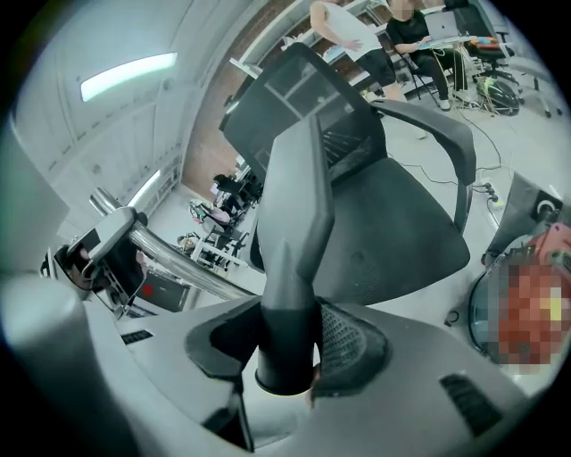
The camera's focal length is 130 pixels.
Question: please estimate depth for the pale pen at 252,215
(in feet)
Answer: No pale pen in view.

